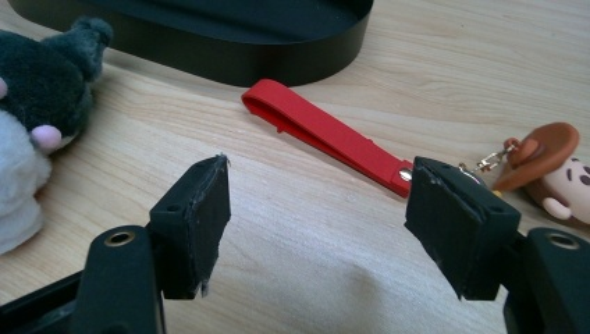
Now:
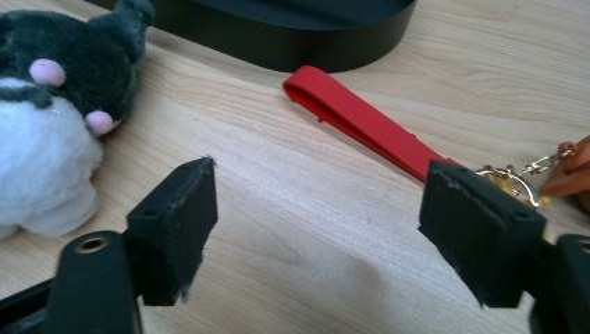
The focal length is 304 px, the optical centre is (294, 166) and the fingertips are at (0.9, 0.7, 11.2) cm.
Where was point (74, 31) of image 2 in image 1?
[21, 47]
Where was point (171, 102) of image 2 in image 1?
[129, 118]
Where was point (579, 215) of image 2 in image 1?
[529, 207]
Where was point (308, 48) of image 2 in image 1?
[266, 62]
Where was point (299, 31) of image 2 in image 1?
[258, 46]
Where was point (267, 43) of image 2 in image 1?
[225, 59]
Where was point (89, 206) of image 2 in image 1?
[31, 223]
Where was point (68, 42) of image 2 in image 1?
[14, 57]
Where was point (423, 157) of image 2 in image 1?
[381, 161]
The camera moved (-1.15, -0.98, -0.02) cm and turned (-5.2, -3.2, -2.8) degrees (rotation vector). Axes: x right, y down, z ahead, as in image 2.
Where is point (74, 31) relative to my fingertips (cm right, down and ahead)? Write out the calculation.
In image 1: (21, 47)
Lens distortion: small
Corrected for the turn = (21, 47) rotated by (5.2, 3.2, 2.8) degrees = (46, 8)
Disparity in x = 46 - 74 = -28 px
Pixels from centre = 46 - 294 = -248 px
Depth = (focal length * move right - pixels from centre * move ahead) / disparity = (304 * (-1.15) - (-248) * (-0.02)) / (-28) = (-349.6 - 4.96) / (-28) = -354.56 / (-28) = 12.7 cm
Right of the camera = (x - centre x) * depth / focal length = (74 - 294) * 12.7 / 304 = -9.2 cm
Down from the camera = (y - centre y) * depth / focal length = (31 - 166) * 12.7 / 304 = -5.6 cm
Offset = (right, down, depth) - fingertips = (-9.2, -5.6, 12.7) - (0.9, 0.7, 11.2) = (-10.1, -6.3, 1.5) cm
If I closed now, would that point be between the fingertips? no
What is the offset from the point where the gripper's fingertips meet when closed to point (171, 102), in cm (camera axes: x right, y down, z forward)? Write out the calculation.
In image 1: (129, 118)
Lens distortion: small
Corrected for the turn = (129, 118) rotated by (5.2, 3.2, 2.8) degrees = (151, 83)
Disparity in x = 151 - 171 = -20 px
Pixels from centre = 151 - 294 = -143 px
Depth = (focal length * move right - pixels from centre * move ahead) / disparity = (304 * (-1.15) - (-143) * (-0.02)) / (-20) = (-349.6 - 2.86) / (-20) = -352.46 / (-20) = 17.6 cm
Right of the camera = (x - centre x) * depth / focal length = (171 - 294) * 17.6 / 304 = -7.1 cm
Down from the camera = (y - centre y) * depth / focal length = (102 - 166) * 17.6 / 304 = -3.7 cm
Offset = (right, down, depth) - fingertips = (-7.1, -3.7, 17.6) - (0.9, 0.7, 11.2) = (-8.0, -4.4, 6.4) cm
If I closed now, would that point be between the fingertips? no
